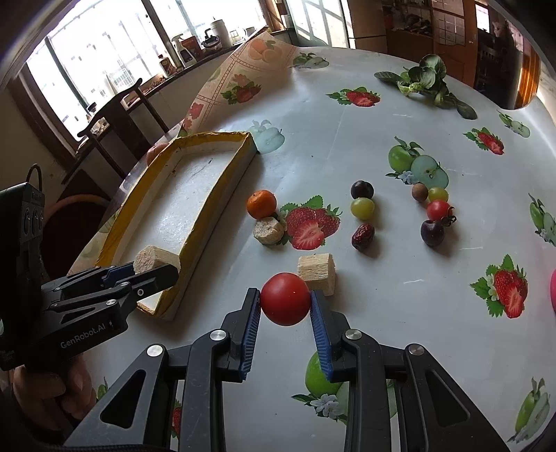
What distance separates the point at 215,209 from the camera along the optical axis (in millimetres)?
253

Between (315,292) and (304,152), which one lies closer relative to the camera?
(315,292)

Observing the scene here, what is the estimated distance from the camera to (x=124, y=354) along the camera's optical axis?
20.4 cm

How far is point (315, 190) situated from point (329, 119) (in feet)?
0.466

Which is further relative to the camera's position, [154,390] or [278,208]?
[278,208]

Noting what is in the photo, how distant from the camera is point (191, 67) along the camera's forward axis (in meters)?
0.887

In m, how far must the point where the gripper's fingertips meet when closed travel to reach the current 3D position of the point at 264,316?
0.079

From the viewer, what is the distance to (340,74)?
1.100 ft

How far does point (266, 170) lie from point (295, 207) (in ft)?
0.281

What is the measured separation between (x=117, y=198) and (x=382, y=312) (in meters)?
0.693

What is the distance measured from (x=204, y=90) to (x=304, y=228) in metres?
0.396

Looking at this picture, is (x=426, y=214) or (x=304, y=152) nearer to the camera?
(x=426, y=214)

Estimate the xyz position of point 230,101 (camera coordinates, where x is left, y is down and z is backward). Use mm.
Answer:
(119, -311, -403)

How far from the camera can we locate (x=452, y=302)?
0.148 meters

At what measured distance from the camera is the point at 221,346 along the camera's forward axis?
0.230 feet

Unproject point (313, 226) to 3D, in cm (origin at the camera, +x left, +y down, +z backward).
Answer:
(-3.3, -1.4, -23.6)

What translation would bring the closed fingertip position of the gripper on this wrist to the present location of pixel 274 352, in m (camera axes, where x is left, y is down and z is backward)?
(0.009, 0.065, -0.044)

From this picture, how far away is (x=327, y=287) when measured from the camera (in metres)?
0.172

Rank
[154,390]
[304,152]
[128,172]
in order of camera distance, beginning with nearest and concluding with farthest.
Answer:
1. [154,390]
2. [304,152]
3. [128,172]

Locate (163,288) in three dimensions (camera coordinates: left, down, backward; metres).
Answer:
(0.097, 0.040, -0.151)

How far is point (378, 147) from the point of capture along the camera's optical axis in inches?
10.24

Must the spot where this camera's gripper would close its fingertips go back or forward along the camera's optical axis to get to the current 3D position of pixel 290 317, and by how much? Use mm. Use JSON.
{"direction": "back", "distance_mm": 23}

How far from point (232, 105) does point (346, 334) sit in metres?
0.485

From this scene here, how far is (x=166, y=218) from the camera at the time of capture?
0.306m

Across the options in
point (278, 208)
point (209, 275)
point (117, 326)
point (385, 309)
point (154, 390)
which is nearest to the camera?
point (154, 390)

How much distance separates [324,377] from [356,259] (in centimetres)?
11.5

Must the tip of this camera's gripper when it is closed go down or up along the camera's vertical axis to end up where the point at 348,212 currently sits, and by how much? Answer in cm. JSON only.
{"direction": "up", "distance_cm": 6.7}
